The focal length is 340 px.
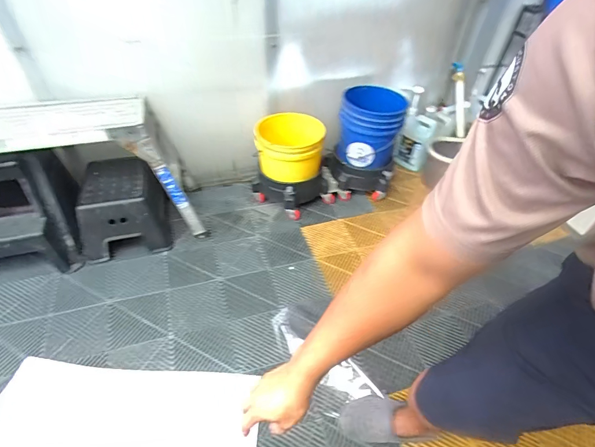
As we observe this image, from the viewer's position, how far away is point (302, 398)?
0.441 metres

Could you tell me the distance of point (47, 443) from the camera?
0.897 metres

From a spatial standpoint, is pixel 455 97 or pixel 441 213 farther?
pixel 455 97

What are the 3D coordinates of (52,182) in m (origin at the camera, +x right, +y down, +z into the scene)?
(-0.894, -0.145, 1.258)

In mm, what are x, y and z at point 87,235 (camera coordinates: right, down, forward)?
(-824, 50, 1338)

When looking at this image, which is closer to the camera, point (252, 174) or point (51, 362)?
point (51, 362)

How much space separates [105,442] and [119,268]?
25.78 inches

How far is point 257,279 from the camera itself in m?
1.327

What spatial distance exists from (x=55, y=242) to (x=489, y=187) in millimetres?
1541

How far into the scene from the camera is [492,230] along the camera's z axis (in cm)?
27.2

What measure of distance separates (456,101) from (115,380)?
1850 millimetres

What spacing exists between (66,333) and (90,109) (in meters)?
0.799

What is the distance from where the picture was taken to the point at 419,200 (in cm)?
166.3

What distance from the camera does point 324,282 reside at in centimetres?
131.6

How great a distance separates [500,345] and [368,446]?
23.88 inches

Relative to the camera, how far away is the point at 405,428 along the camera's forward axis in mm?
830

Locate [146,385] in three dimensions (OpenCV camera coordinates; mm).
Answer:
(-460, 497, 1013)

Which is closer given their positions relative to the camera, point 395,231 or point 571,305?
point 395,231

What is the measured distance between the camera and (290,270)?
4.490 feet

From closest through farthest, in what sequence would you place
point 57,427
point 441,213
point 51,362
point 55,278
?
point 441,213, point 57,427, point 51,362, point 55,278

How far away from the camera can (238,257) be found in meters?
1.406

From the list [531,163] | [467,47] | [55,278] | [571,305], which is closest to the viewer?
[531,163]

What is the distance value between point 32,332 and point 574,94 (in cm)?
147.3
